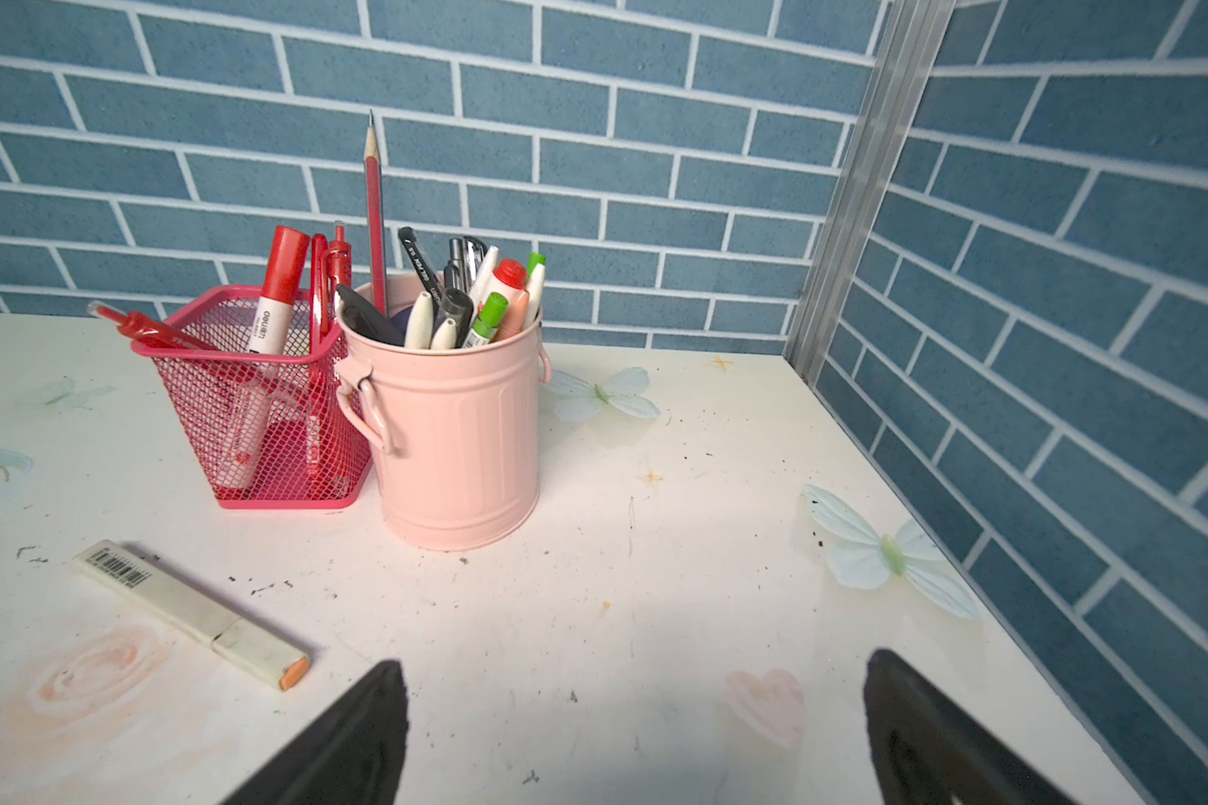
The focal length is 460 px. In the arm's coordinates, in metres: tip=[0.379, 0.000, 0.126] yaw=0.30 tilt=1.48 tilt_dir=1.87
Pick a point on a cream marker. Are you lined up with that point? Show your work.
Cream marker: pixel (187, 609)
Spot straight below the gripper: below the image
Offset right in the image ≈ -0.189 m
Offset up in the image ≈ 0.077 m
Image right, in the arm's axes = (cos(yaw), sin(yaw)) = (cos(0.30), sin(0.30)) = (0.955, 0.296)
Image up, in the arm's axes = (-sin(yaw), cos(yaw)) = (-0.296, 0.955)
Move = offset right × image right + offset up × image up = -0.189 × (0.955, 0.296) + 0.077 × (-0.296, 0.955) = (-0.203, 0.018) m
New position = tip + move = (0.379, 0.000) + (-0.203, 0.018) = (0.176, 0.018) m
Length of the move = √((-0.203)² + 0.018²) = 0.204 m
Lined up (within 0.02 m)? 0.204 ≥ 0.02, so no
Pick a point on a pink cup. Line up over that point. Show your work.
Pink cup: pixel (456, 444)
Spot straight below the gripper: below the image
Offset right in the image ≈ -0.078 m
Offset up in the image ≈ 0.127 m
Image right, in the arm's axes = (cos(yaw), sin(yaw)) = (cos(0.30), sin(0.30)) = (0.955, 0.296)
Image up, in the arm's axes = (-sin(yaw), cos(yaw)) = (-0.296, 0.955)
Move = offset right × image right + offset up × image up = -0.078 × (0.955, 0.296) + 0.127 × (-0.296, 0.955) = (-0.112, 0.098) m
New position = tip + move = (0.379, 0.000) + (-0.112, 0.098) = (0.267, 0.098) m
Length of the move = √((-0.112)² + 0.098²) = 0.149 m
Lined up before moving (within 0.02 m)? 0.149 ≥ 0.02, so no
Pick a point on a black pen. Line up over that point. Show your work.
Black pen: pixel (421, 268)
Spot straight below the gripper: below the image
Offset right in the image ≈ -0.111 m
Offset up in the image ≈ 0.188 m
Image right, in the arm's axes = (cos(yaw), sin(yaw)) = (cos(0.30), sin(0.30)) = (0.955, 0.296)
Image up, in the arm's axes = (-sin(yaw), cos(yaw)) = (-0.296, 0.955)
Move = offset right × image right + offset up × image up = -0.111 × (0.955, 0.296) + 0.188 × (-0.296, 0.955) = (-0.162, 0.147) m
New position = tip + move = (0.379, 0.000) + (-0.162, 0.147) = (0.217, 0.147) m
Length of the move = √((-0.162)² + 0.147²) = 0.219 m
Lined up before moving (within 0.02 m)? 0.219 ≥ 0.02, so no
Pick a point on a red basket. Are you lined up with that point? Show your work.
Red basket: pixel (259, 408)
Spot straight below the gripper: below the image
Offset right in the image ≈ -0.186 m
Offset up in the image ≈ 0.147 m
Image right, in the arm's axes = (cos(yaw), sin(yaw)) = (cos(0.30), sin(0.30)) = (0.955, 0.296)
Image up, in the arm's axes = (-sin(yaw), cos(yaw)) = (-0.296, 0.955)
Move = offset right × image right + offset up × image up = -0.186 × (0.955, 0.296) + 0.147 × (-0.296, 0.955) = (-0.221, 0.085) m
New position = tip + move = (0.379, 0.000) + (-0.221, 0.085) = (0.158, 0.085) m
Length of the move = √((-0.221)² + 0.085²) = 0.237 m
Lined up (within 0.02 m)? 0.237 ≥ 0.02, so no
